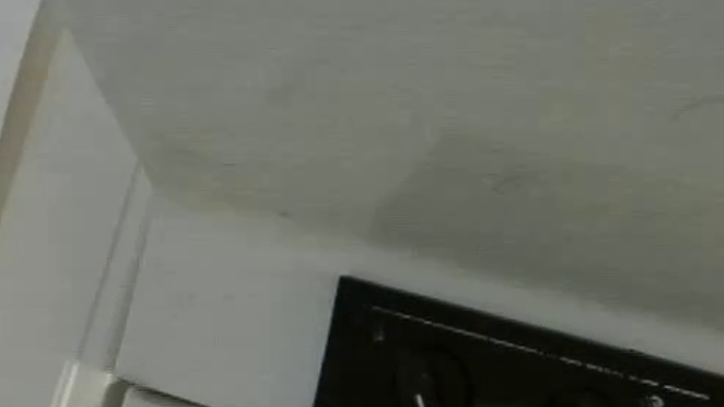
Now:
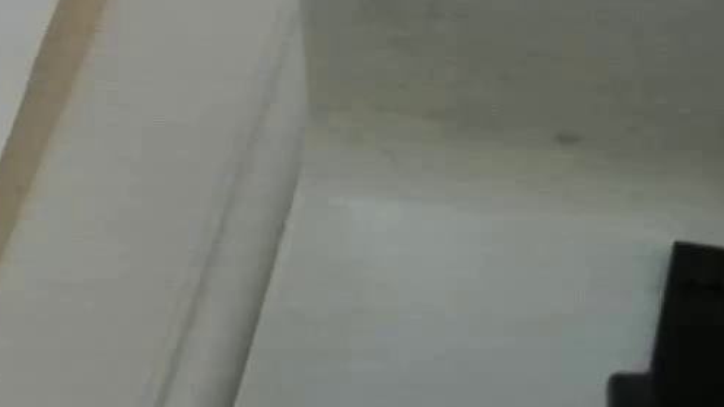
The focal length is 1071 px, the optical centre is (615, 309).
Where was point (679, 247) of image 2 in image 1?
[342, 279]
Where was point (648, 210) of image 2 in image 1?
[329, 253]
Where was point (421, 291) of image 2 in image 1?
[215, 289]
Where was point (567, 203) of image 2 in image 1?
[289, 248]
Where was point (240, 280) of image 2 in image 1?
[127, 266]
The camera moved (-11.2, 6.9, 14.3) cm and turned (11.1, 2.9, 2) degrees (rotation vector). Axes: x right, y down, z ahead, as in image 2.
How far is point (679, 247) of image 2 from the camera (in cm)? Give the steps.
Match in image 1: (342, 279)
Lens distortion: small
With the camera's turn undone = (342, 279) rotated by (-11.1, -2.9, -2) degrees = (282, 500)
Parallax in x = 282 − 679 = -397 px
Pixels from centre = 282 − 615 = -333 px
Depth = (focal length × move right − pixels from centre × move ahead) / parallax = (1071 × (-11.2) − (-333) × 14.3) / (-397) = (-11995.2 − (-4761.9)) / (-397) = -7233.3 / (-397) = 18.2 cm
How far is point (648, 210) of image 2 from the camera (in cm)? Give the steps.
Match in image 1: (329, 253)
Lens distortion: small
With the camera's turn undone = (329, 253) rotated by (-11.1, -2.9, -2) degrees = (269, 474)
Parallax in x = 269 − 648 = -379 px
Pixels from centre = 269 − 615 = -346 px
Depth = (focal length × move right − pixels from centre × move ahead) / parallax = (1071 × (-11.2) − (-346) × 14.3) / (-379) = (-11995.2 − (-4947.8)) / (-379) = -7047.4 / (-379) = 18.6 cm
